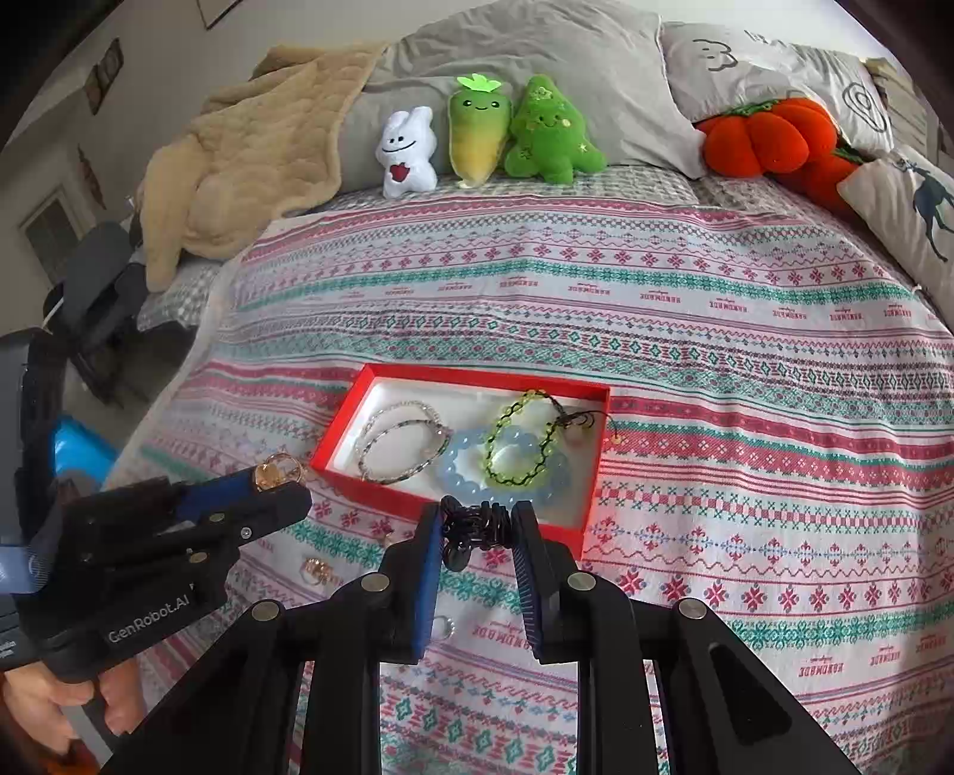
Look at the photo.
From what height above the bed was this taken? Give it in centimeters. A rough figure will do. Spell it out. twenty-two centimetres
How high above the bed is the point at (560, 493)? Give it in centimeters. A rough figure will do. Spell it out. three centimetres
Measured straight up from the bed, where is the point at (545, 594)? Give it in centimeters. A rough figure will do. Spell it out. fourteen centimetres
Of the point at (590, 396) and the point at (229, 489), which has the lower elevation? the point at (590, 396)
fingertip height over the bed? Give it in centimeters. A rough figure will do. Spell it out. ten centimetres
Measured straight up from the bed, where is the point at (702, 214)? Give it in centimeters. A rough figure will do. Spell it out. three centimetres
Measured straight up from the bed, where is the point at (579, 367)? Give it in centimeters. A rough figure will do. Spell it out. zero centimetres
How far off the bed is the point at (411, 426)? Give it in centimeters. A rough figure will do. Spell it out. two centimetres
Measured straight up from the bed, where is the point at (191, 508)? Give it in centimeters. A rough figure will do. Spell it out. twelve centimetres
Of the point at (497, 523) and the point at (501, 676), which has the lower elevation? the point at (501, 676)
